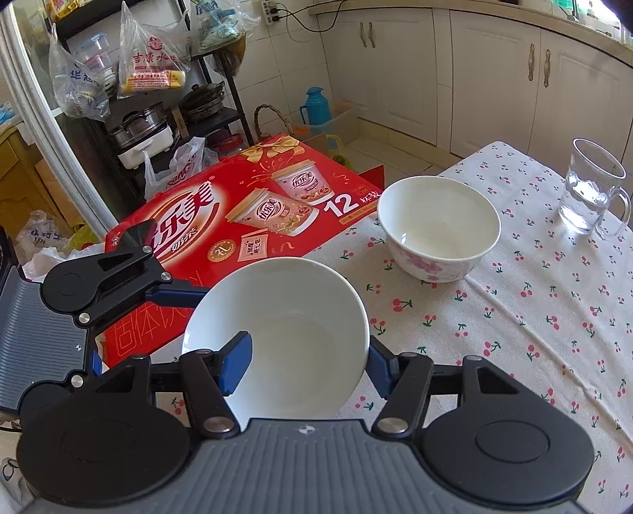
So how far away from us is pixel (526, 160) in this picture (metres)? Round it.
Close to 0.34 metres.
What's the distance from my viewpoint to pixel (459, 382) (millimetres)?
81 millimetres or so.
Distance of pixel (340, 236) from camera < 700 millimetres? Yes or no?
Yes.
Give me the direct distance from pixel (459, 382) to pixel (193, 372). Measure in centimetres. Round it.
They're about 8 centimetres apart.
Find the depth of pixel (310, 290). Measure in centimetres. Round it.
Approximately 17 centimetres.
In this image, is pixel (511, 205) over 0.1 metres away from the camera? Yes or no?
Yes.
